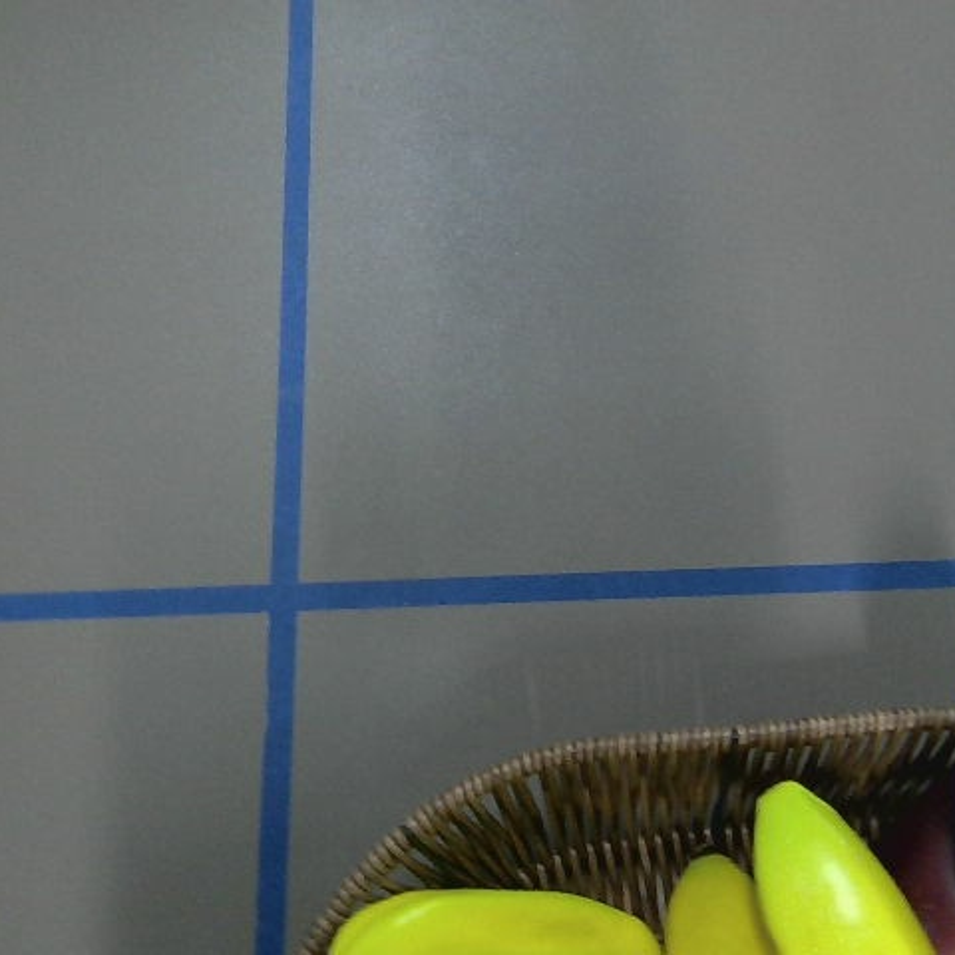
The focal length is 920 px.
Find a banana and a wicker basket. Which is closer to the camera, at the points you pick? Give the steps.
Banana: pixel (828, 896), depth ≈ 23.0 cm
Wicker basket: pixel (603, 820), depth ≈ 29.7 cm
Comparison: 23.0 < 29.7
Answer: banana
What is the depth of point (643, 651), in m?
0.329
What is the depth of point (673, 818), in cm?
29.8
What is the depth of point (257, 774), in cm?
31.8
